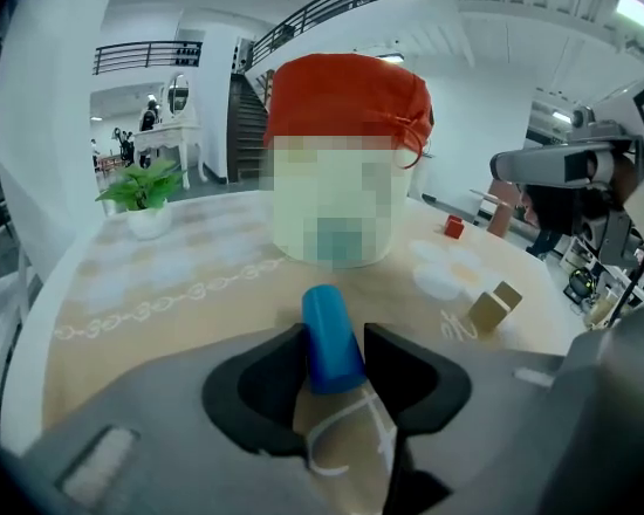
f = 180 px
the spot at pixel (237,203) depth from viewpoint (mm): 306
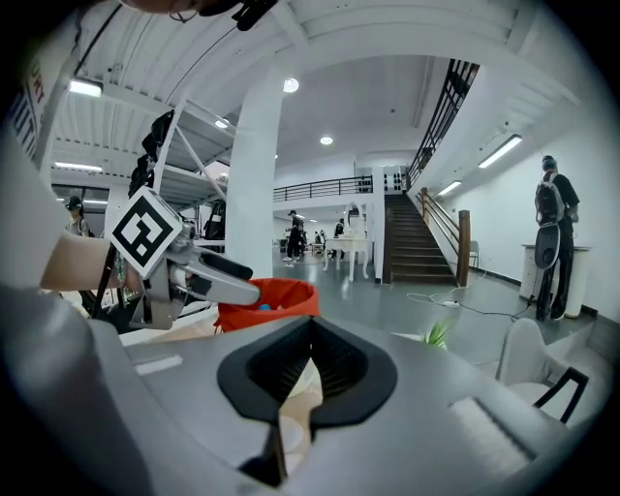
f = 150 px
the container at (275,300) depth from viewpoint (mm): 334
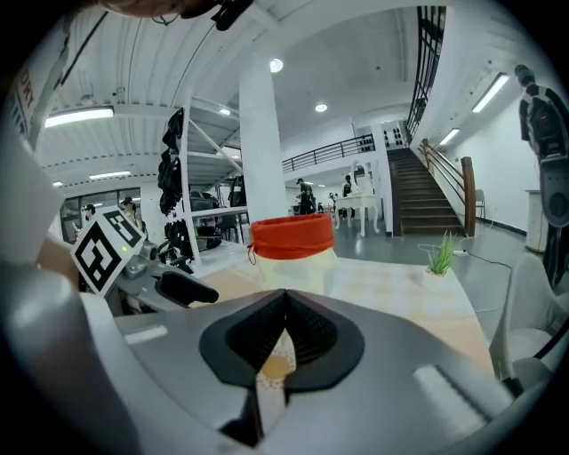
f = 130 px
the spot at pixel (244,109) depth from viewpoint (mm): 907
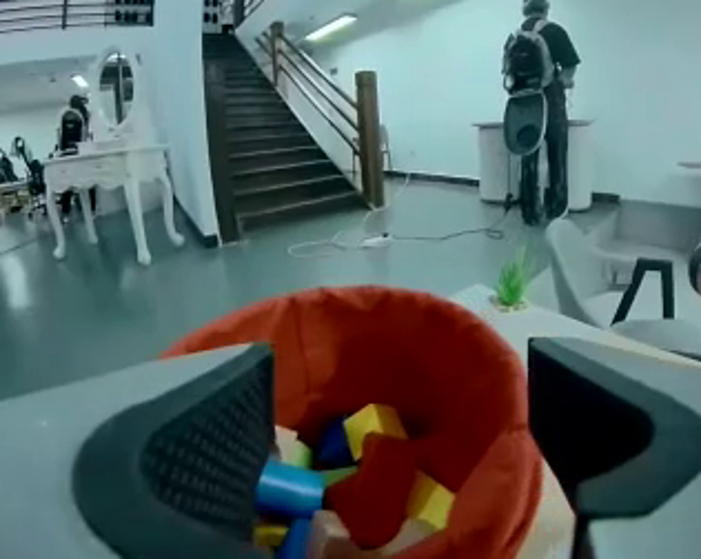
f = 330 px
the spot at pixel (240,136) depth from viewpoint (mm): 3356
